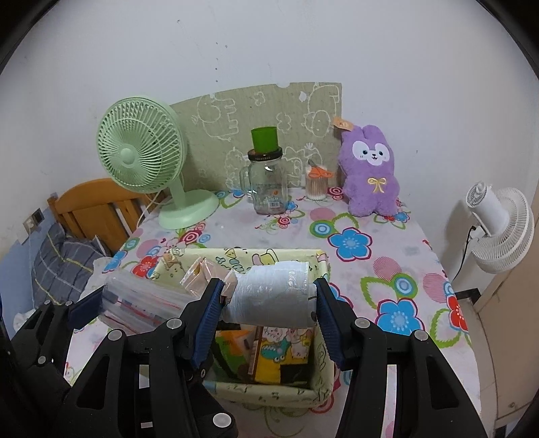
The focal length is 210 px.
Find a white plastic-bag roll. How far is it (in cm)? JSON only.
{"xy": [272, 295], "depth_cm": 10.3}
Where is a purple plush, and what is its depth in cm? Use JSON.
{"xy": [371, 187], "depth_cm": 38.8}
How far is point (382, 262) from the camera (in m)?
0.31
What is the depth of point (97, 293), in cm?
11.6
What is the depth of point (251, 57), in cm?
36.6
